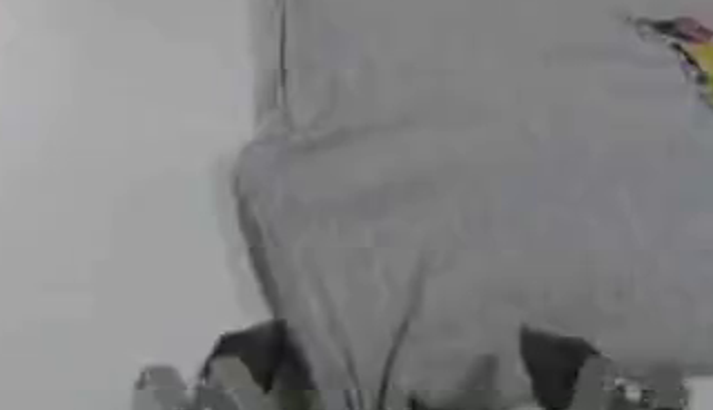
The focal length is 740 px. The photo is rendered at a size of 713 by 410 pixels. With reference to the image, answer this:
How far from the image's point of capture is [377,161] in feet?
1.038

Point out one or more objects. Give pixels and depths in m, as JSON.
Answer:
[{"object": "hem", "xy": [404, 362], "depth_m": 0.227}]

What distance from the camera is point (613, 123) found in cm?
38.1

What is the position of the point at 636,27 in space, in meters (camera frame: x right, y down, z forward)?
(0.189, -0.120, 0.488)

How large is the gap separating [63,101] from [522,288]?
0.681ft

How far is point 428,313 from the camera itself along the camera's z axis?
10.06 inches

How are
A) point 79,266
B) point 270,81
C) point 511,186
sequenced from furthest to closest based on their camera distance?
point 270,81 → point 511,186 → point 79,266

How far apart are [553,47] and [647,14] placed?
0.122 metres

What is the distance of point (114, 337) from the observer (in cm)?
22.9

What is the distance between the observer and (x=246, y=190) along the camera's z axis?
0.949 ft

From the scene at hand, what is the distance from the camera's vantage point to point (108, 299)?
0.240 metres

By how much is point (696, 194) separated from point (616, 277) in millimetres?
86

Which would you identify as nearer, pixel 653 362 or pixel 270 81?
pixel 653 362

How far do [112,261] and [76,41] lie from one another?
0.155 meters

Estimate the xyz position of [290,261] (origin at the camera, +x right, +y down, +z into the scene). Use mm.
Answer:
(-23, 20, 262)

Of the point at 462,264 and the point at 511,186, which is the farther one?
the point at 511,186

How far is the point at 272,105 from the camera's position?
0.343 metres

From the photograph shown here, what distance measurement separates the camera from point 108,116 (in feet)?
1.031
